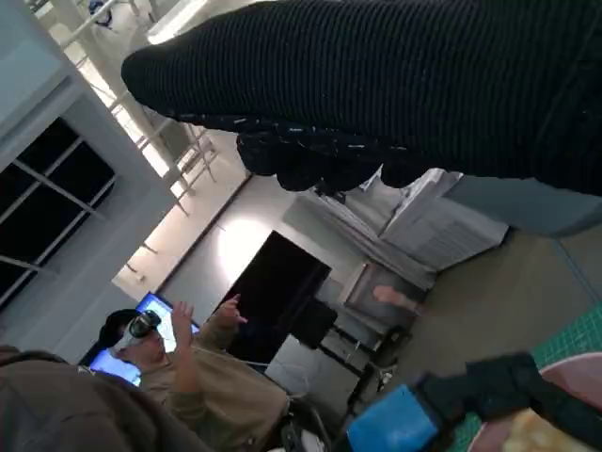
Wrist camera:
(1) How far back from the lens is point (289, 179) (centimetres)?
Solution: It's 12.7 centimetres away.
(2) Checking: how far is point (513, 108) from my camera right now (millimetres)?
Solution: It's about 64 millimetres away.
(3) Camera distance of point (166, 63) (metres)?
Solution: Approximately 0.084 metres.
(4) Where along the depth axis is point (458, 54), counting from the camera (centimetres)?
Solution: Approximately 6.5 centimetres.
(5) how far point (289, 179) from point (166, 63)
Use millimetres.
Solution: Close to 54 millimetres.
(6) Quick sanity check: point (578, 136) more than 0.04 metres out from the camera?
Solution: yes
